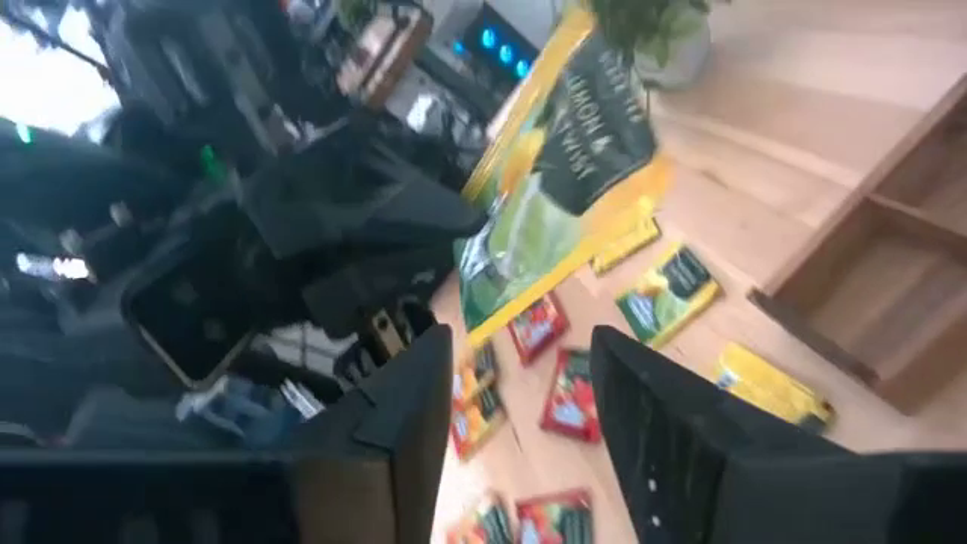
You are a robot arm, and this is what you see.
(1) Looking at the image, how far left or right of the fingertips is the wooden box seen at (865, 296)?
(A) left 8.2 in
(B) right 8.2 in
Solution: (B)
(2) Question for the scene: gripper goes 2.6 in ahead in its facing direction — is the wooden box seen at (865, 296) still beyond it?
(A) No
(B) Yes
Solution: (B)
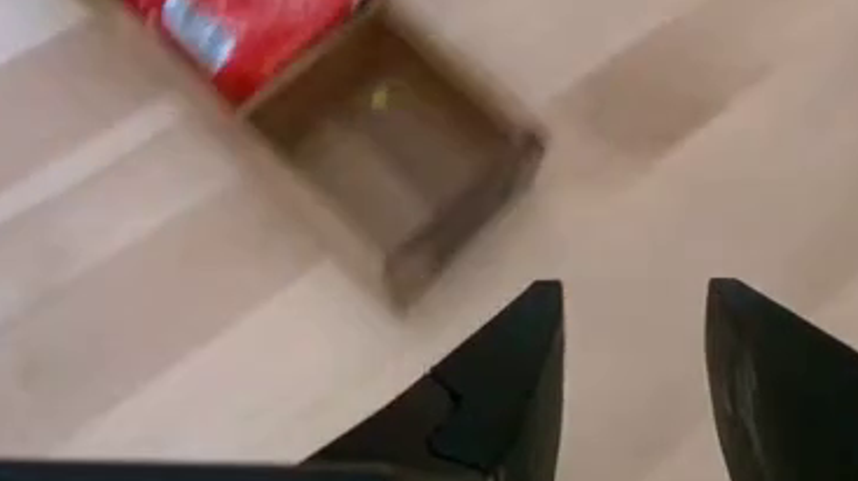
(3) Looking at the image, how far left or right of the fingertips is the wooden box seen at (407, 148)?
(A) right 2.5 in
(B) left 2.5 in
Solution: (B)
(4) Question for the scene: gripper goes 4 in ahead in its facing direction — is the wooden box seen at (407, 148) still beyond it?
(A) Yes
(B) No
Solution: (A)
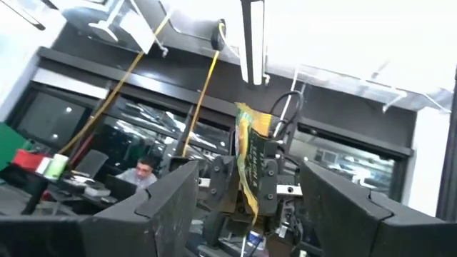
(5) Question for the scene: gripper goes 1 in ahead in its facing direction — is the green-yellow foil tea sachet seen at (250, 135) still beyond it?
(A) Yes
(B) No
Solution: (A)
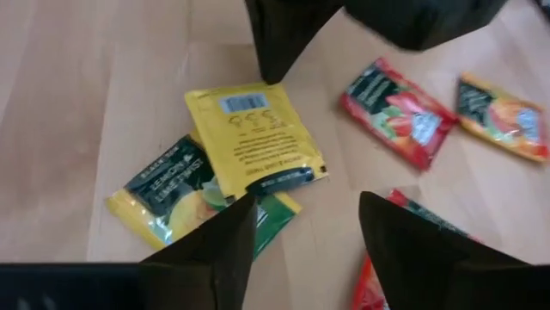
(6) Question for the scene: gripper goes 4 in ahead in its facing direction — is the yellow sachet seen at (264, 154) still beyond it?
(A) No
(B) Yes
Solution: (A)
